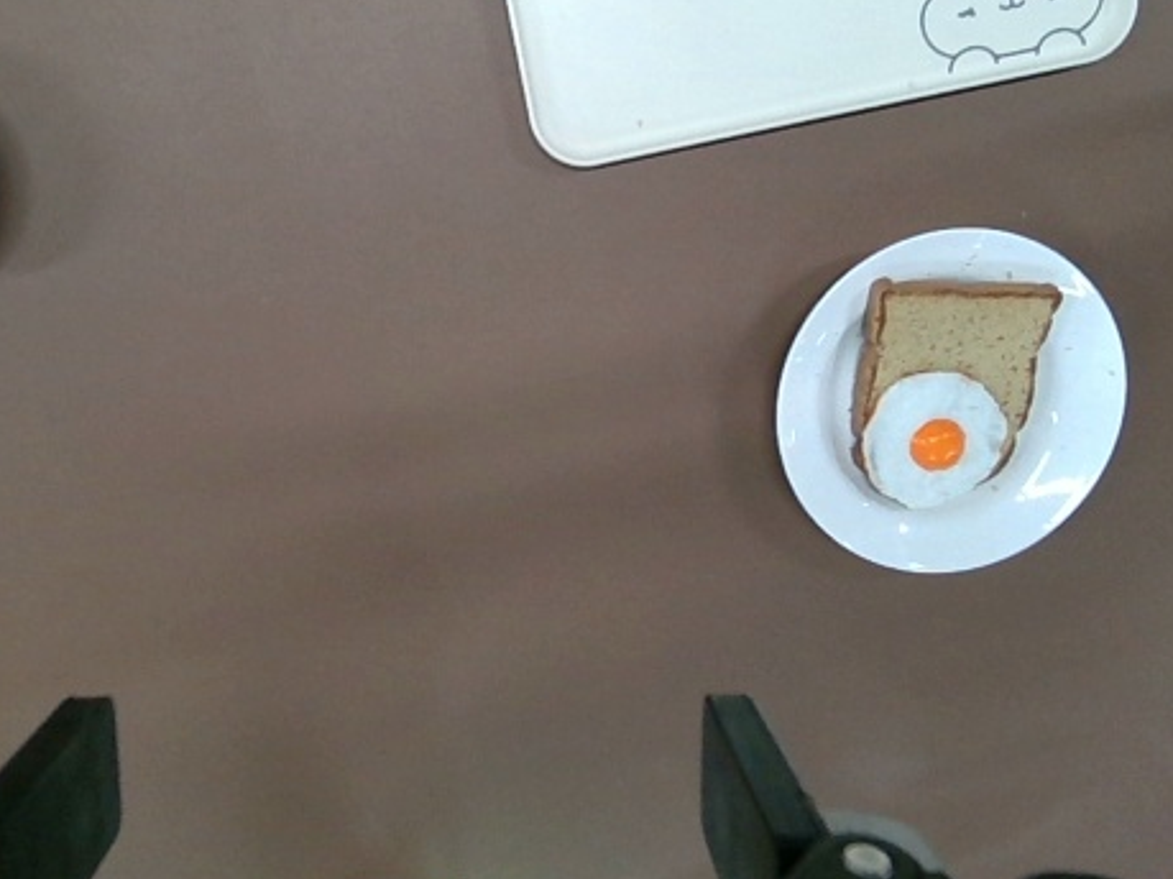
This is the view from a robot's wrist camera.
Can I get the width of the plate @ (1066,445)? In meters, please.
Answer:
Just about 0.217m.
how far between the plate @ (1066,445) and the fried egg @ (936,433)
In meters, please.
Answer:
That's roughly 0.090m.
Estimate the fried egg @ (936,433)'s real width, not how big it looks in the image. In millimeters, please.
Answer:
Approximately 88mm.
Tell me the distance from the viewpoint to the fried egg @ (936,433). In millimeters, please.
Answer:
It's about 615mm away.
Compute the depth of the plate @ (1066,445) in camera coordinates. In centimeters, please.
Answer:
That's 62.5cm.
